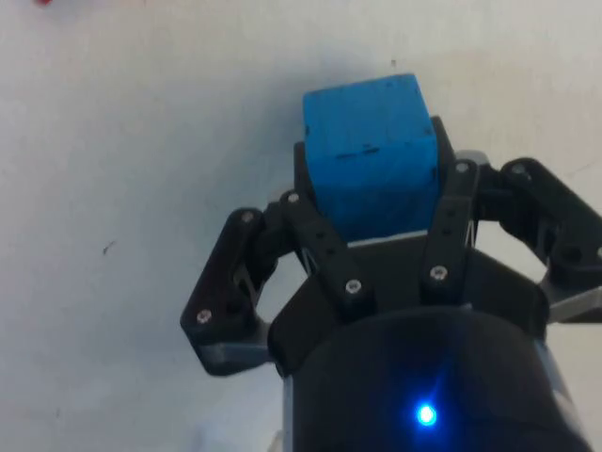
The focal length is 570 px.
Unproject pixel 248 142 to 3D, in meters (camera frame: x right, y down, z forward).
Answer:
(-0.031, -0.053, 0.325)

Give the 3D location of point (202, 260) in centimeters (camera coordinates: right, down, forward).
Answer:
(-6.8, 1.6, 38.6)

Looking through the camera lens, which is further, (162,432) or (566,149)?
(162,432)

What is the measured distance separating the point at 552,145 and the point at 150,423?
1.325 feet

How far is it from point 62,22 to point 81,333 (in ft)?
0.790

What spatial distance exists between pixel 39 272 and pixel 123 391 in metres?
0.146

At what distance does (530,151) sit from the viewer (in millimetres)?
337

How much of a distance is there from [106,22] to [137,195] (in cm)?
10.5

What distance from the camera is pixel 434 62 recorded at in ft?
0.973

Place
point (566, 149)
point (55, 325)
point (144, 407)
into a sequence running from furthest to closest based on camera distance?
point (144, 407) → point (55, 325) → point (566, 149)

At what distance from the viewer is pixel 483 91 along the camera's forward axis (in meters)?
0.309

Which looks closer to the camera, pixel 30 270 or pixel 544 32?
pixel 544 32

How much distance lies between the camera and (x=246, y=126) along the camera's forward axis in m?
0.318

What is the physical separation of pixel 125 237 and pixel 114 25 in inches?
5.48

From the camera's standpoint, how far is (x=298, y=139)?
0.324 metres

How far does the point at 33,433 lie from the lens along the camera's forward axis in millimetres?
525

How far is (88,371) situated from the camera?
0.465m

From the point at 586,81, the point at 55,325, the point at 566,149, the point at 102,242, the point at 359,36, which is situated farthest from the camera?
the point at 55,325

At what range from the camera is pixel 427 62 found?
0.297m

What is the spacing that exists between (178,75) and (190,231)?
0.352 ft

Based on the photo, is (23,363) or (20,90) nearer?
(20,90)

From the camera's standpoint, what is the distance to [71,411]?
50.3 centimetres

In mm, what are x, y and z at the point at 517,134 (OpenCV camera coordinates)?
(122, -58, 328)
